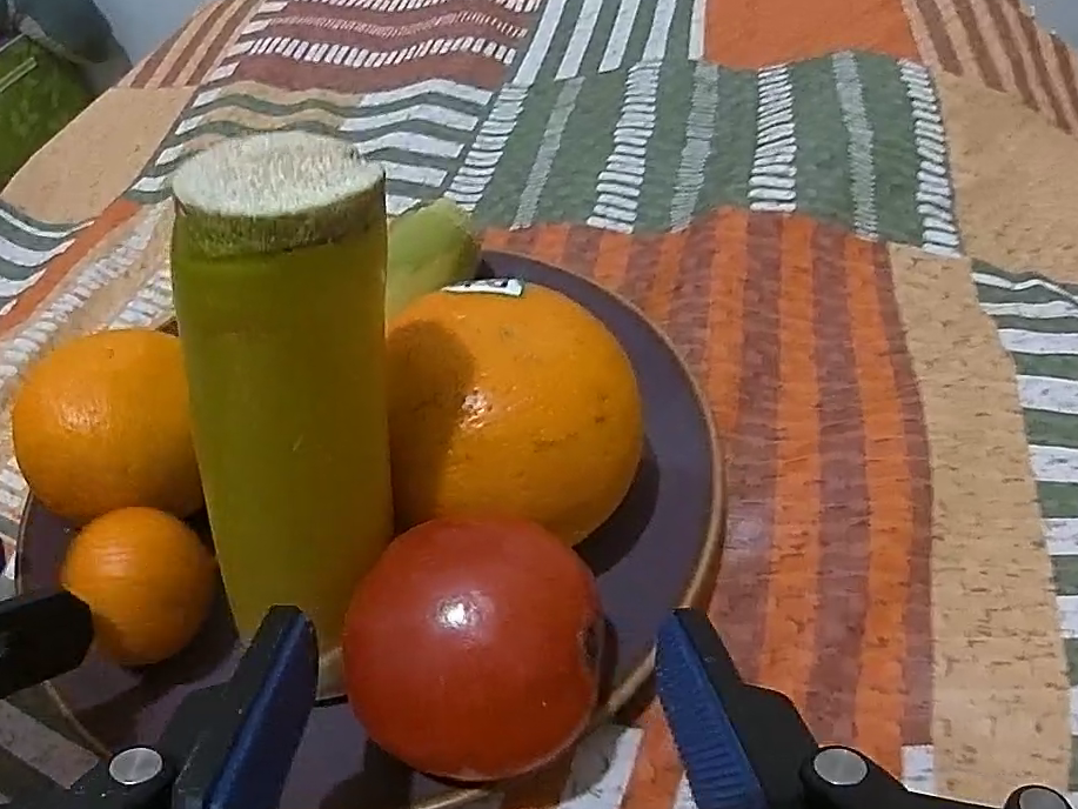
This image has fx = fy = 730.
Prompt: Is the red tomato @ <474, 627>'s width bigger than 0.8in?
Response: Yes.

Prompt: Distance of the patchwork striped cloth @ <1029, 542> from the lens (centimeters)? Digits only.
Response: 14.4

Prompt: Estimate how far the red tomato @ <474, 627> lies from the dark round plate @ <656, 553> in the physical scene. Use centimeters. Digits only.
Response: 6.0

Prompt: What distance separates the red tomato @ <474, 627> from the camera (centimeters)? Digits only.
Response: 11.6

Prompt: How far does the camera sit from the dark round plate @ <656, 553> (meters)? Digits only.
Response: 0.159

